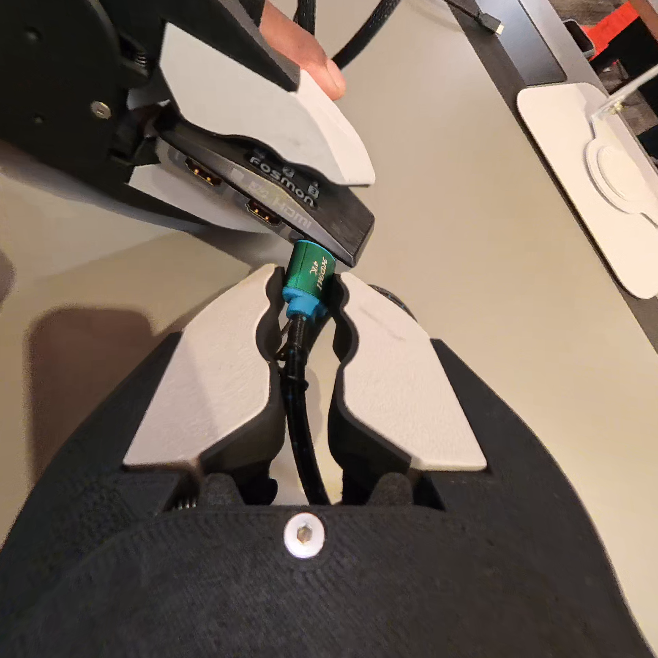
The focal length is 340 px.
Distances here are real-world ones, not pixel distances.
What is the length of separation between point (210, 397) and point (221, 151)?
0.298 ft

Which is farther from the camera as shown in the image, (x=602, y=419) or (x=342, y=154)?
(x=602, y=419)

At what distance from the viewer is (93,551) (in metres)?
0.053

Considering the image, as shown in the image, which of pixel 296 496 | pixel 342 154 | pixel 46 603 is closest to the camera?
pixel 46 603

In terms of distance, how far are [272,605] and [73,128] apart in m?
0.147

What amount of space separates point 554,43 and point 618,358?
1.201 feet

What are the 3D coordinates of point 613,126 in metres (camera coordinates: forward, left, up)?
(0.373, -0.309, 0.226)

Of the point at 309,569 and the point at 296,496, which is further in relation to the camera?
the point at 296,496

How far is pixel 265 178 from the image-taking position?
124 millimetres

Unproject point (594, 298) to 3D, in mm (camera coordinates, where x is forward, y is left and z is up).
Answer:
(294, -217, 28)

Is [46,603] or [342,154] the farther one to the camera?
[342,154]

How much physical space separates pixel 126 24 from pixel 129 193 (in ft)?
0.230

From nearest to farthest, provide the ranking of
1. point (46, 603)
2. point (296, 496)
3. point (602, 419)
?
point (46, 603) < point (296, 496) < point (602, 419)

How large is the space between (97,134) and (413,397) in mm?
135

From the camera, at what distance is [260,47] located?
9.0 centimetres

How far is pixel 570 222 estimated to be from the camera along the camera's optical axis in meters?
0.308

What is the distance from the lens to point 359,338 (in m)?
0.095

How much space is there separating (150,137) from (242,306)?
0.088m

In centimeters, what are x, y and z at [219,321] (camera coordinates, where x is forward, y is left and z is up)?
(9.7, 3.3, 0.3)

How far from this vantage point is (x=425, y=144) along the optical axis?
26.0 cm

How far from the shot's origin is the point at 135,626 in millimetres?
44

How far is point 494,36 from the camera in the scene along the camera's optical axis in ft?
1.098

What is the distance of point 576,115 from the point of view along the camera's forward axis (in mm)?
350
